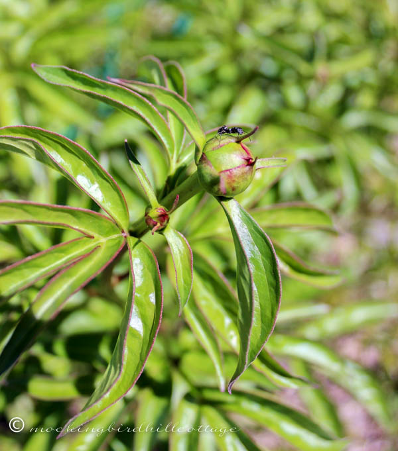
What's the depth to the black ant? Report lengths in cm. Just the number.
22.5
